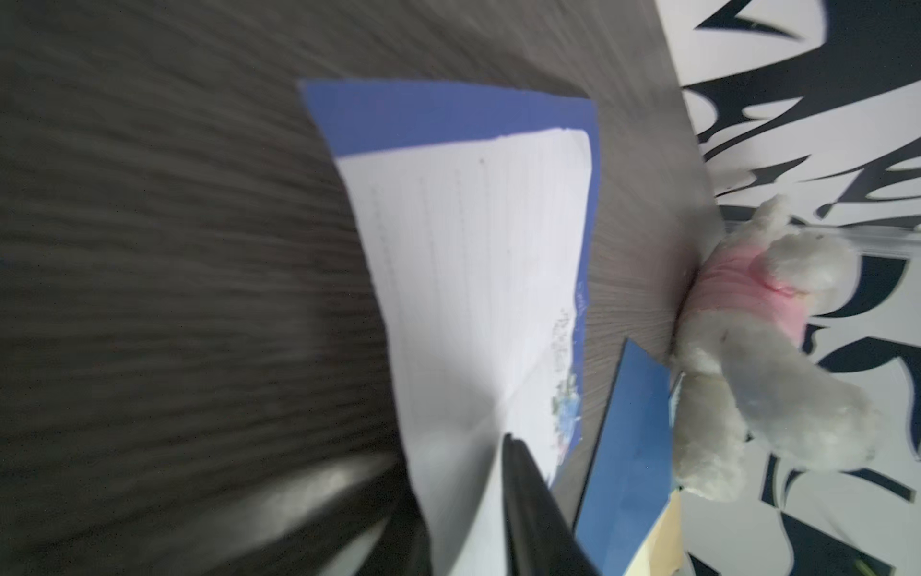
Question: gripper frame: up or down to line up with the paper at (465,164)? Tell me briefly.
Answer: It's up in the gripper's frame.

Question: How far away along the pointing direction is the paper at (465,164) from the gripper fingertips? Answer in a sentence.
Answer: Projected onto the approach axis, the distance from the fingertips to the paper at (465,164) comes to 1.4 cm.

